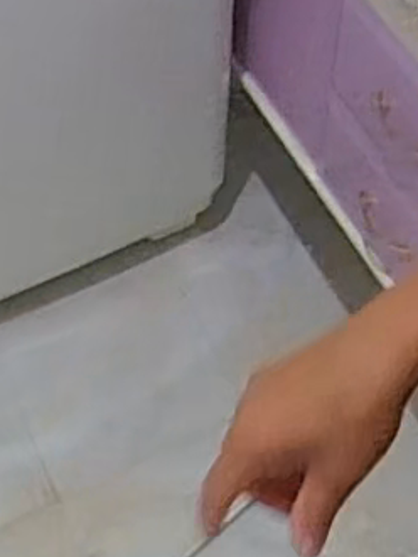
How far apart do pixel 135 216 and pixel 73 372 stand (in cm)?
25.2

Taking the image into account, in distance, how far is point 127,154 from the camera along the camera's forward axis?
4.460ft

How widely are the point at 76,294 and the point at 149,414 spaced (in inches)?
8.63

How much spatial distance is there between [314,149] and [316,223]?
1.078ft

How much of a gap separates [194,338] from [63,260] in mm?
248

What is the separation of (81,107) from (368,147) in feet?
1.25

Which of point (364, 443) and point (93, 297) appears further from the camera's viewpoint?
point (93, 297)

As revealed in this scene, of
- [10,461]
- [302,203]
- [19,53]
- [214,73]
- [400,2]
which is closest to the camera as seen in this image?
[400,2]

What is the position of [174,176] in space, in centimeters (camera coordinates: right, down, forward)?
(-5.0, -15.1, 144.2)

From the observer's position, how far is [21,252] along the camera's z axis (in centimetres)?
142.5

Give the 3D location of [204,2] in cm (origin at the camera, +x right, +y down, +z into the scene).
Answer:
(-0.5, -33.5, 117.4)

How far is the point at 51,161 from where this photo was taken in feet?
4.29

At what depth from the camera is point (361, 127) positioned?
3.555 feet

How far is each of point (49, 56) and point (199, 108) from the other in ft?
0.88

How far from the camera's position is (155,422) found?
57.19 inches

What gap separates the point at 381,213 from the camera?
1113 millimetres

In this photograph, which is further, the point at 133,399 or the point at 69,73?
the point at 133,399

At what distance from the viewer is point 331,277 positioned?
1.61 metres

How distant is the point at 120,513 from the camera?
1388 mm

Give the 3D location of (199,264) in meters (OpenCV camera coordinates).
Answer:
(-0.014, -0.024, 1.578)

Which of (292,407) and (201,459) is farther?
(201,459)

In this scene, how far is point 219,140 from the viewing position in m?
1.42

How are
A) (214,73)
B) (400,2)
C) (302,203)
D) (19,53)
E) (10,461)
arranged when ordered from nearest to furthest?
1. (400,2)
2. (19,53)
3. (214,73)
4. (10,461)
5. (302,203)
